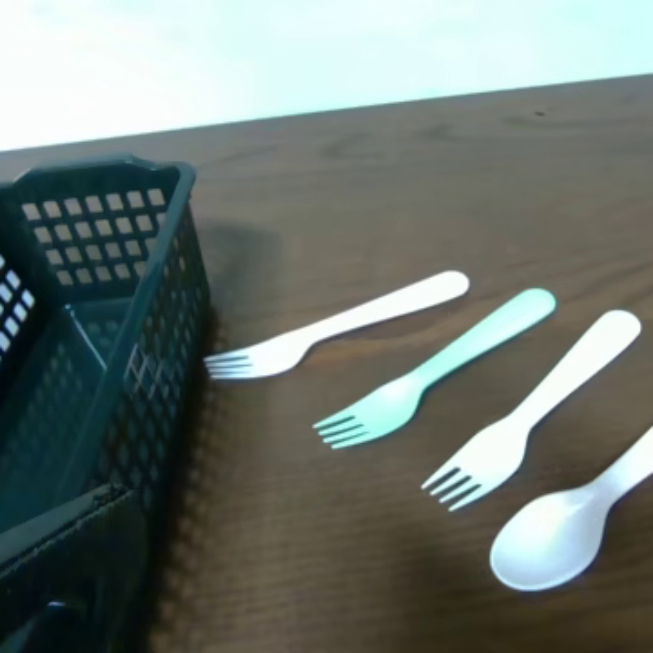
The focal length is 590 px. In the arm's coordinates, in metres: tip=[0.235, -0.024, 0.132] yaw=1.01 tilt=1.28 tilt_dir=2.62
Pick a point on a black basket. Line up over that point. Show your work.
Black basket: at (151, 300)
Where the gripper would land: below the image
Error right in the image ≈ -0.119 m
Error up in the image ≈ 0.144 m
Image right, in the arm's axes = (cos(yaw), sin(yaw)) = (cos(1.01), sin(1.01)) = (0.532, 0.847)
Image up, in the arm's axes = (-sin(yaw), cos(yaw)) = (-0.847, 0.532)
Move = error right * image right + error up * image up = -0.119 * (0.532, 0.847) + 0.144 * (-0.847, 0.532) = (-0.185, -0.024) m
Target = tip + move = (0.235, -0.024) + (-0.185, -0.024) = (0.050, -0.048) m
Length of the move = sqrt((-0.185)^2 + (-0.024)^2) = 0.187 m
Already lined up (within 0.02 m)? 0.187 >= 0.02, so no
